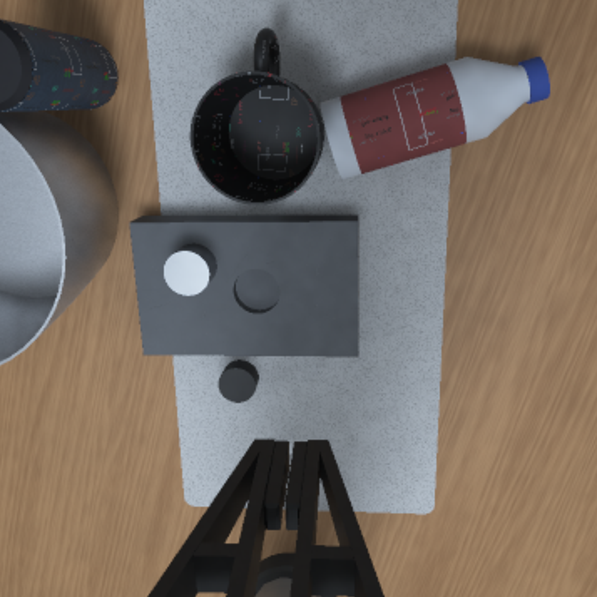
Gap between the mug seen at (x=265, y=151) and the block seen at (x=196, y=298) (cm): 2.5 cm
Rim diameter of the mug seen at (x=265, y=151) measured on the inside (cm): 8.1 cm
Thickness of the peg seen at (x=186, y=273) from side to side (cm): 3.5 cm
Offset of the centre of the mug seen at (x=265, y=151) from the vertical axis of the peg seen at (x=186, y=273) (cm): 12.0 cm
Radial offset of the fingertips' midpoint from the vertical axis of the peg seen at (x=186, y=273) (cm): 14.0 cm
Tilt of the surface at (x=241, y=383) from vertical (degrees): 90 degrees
